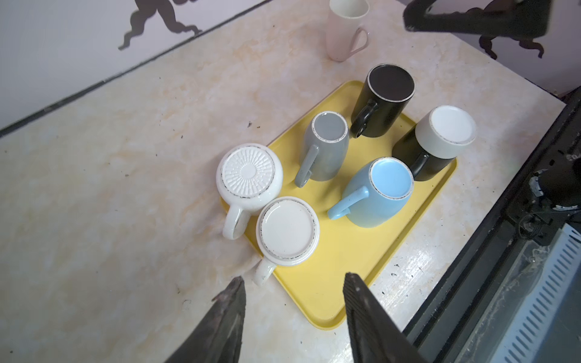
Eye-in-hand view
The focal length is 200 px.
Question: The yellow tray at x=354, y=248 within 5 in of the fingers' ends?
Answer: no

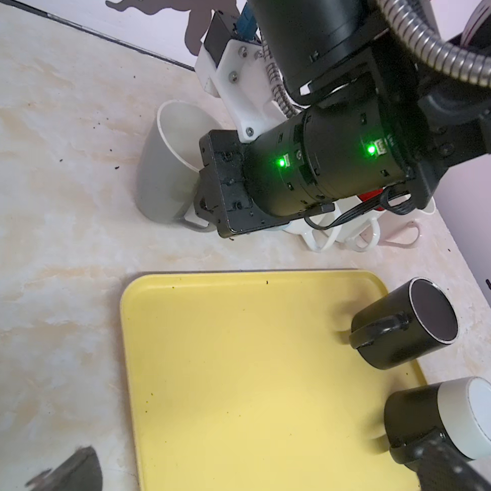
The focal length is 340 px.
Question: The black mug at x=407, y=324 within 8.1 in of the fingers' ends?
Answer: no

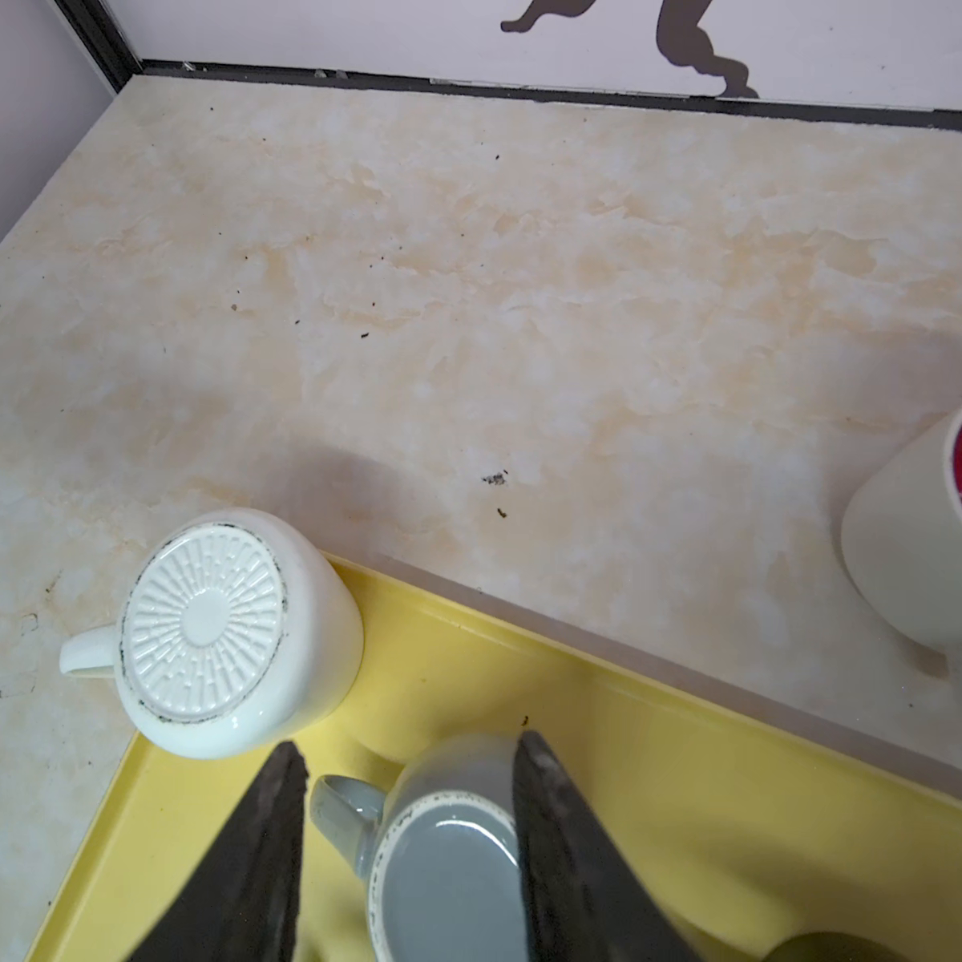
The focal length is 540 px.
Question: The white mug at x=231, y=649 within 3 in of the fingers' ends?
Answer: no

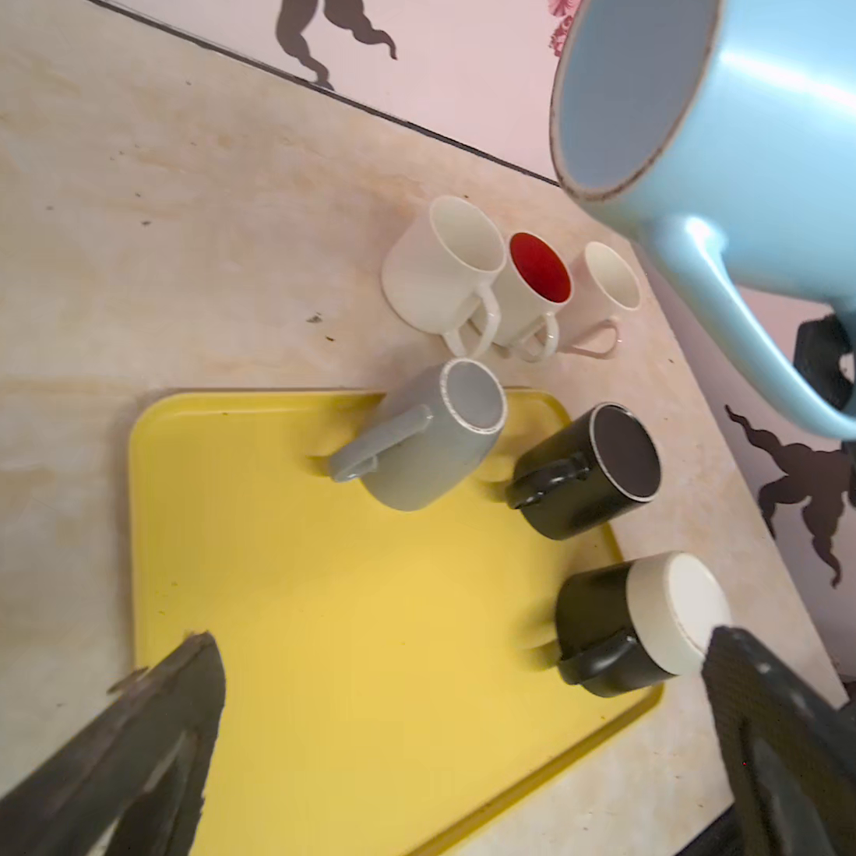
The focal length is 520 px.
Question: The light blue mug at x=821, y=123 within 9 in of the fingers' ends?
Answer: yes

